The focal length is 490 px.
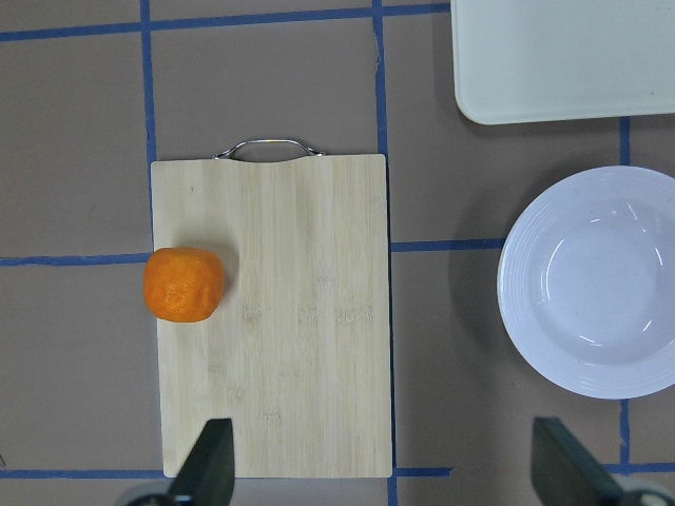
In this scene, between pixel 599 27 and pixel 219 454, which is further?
pixel 599 27

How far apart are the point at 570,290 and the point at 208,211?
0.378 metres

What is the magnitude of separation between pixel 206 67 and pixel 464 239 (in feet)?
1.058

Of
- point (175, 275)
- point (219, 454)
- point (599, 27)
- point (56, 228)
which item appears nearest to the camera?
point (219, 454)

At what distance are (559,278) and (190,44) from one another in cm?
44.9

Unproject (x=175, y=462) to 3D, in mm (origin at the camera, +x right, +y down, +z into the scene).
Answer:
(-175, 221, 521)

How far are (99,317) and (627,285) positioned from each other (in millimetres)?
552

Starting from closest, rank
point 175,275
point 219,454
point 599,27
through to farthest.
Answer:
point 219,454 → point 175,275 → point 599,27

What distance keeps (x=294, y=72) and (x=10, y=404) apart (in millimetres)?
478

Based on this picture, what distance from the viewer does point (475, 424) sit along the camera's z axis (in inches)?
20.18

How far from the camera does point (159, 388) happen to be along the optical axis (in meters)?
0.529

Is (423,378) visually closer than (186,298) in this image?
No

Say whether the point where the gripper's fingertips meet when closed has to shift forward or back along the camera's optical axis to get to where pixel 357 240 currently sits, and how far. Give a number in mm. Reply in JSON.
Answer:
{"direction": "forward", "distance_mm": 341}

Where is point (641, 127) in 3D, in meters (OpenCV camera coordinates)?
(0.302, -0.128, 0.488)

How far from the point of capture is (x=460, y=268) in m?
0.506

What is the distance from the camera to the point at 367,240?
500 millimetres

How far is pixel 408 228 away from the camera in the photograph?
50.7 centimetres

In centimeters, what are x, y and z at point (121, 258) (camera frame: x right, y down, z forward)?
(-23.5, 0.4, 52.6)

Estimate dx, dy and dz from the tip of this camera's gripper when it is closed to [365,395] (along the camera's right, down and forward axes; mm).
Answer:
(14, 89, 348)

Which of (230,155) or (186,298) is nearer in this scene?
(186,298)

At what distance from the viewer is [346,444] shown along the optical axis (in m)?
0.510

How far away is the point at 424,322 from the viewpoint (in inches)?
20.10

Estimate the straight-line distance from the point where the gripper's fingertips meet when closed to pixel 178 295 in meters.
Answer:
0.320

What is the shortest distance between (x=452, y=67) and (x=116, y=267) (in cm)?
41.0

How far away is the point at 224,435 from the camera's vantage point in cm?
13.7

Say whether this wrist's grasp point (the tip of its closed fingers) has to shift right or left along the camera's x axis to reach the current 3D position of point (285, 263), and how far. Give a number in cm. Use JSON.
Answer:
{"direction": "left", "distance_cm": 6.9}

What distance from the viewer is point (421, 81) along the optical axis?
0.498 m
